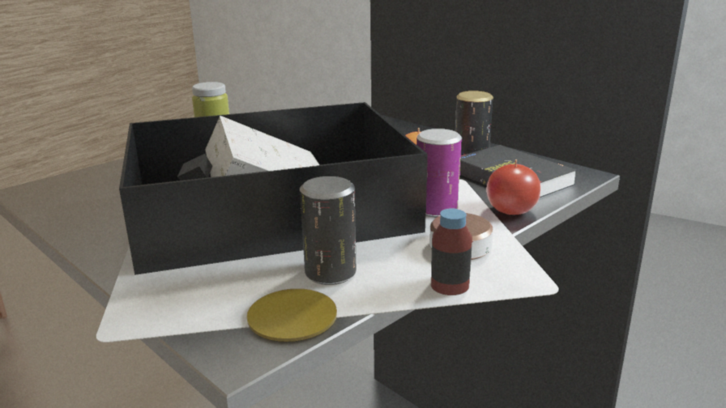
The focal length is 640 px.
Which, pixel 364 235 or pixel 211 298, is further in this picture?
pixel 364 235

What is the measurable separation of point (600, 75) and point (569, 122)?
0.384 ft

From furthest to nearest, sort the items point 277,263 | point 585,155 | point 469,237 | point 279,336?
point 585,155 → point 277,263 → point 469,237 → point 279,336

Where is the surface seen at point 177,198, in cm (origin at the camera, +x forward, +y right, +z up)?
(79.5, -23.2, 0.7)

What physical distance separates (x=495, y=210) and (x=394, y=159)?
220 mm

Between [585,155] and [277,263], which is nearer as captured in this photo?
[277,263]

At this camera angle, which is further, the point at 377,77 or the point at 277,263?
the point at 377,77

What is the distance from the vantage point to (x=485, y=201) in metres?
1.019

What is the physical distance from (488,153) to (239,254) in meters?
0.523

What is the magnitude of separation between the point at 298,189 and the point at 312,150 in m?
0.310

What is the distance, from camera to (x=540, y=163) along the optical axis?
43.30 inches

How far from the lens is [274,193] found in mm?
829

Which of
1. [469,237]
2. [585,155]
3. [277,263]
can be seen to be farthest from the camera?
[585,155]

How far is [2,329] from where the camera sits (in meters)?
2.358

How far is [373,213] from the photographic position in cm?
88.2

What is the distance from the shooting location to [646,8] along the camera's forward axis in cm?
112.7

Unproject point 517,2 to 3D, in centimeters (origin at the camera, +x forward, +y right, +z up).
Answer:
(130.7, 31.7, 41.4)

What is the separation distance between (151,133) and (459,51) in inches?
28.80

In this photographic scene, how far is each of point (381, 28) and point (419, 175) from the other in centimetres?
82.5

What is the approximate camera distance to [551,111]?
1323 millimetres

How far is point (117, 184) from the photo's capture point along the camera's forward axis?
111.6 cm

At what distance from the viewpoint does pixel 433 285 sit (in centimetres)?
77.0

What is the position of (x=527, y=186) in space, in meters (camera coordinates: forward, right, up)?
(0.928, 0.239, 0.025)
